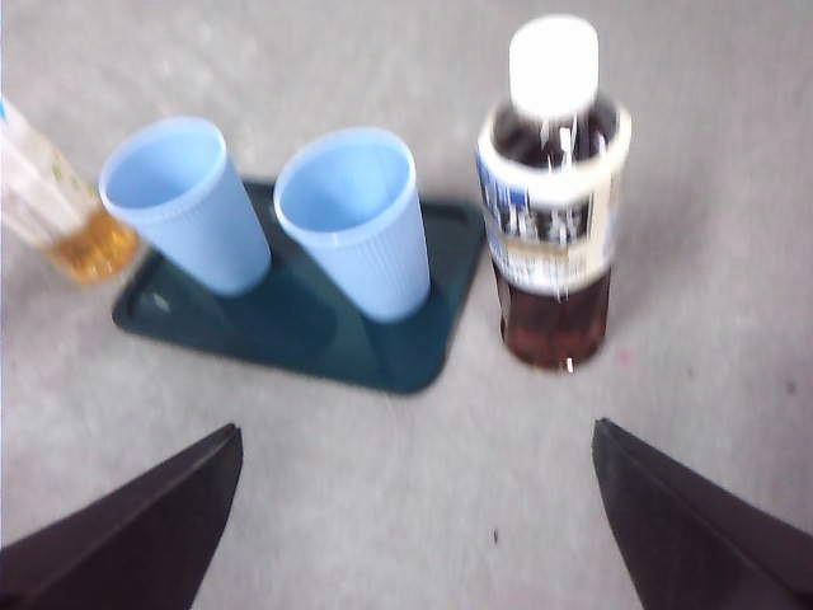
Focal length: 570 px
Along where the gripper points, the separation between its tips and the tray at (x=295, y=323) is 27.2 centimetres.
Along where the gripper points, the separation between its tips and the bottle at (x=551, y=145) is 11.7 centimetres.
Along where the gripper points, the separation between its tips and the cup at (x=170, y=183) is 30.4 centimetres.
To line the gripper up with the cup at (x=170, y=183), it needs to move 17.3 centimetres to the left.
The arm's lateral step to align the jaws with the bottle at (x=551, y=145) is 5.0 centimetres to the right.
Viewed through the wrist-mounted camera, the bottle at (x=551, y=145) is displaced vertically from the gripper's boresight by 5.0 centimetres up.
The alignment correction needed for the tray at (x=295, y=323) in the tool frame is 8.7 centimetres to the left and 8.9 centimetres down.
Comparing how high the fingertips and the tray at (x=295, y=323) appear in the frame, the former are lower.
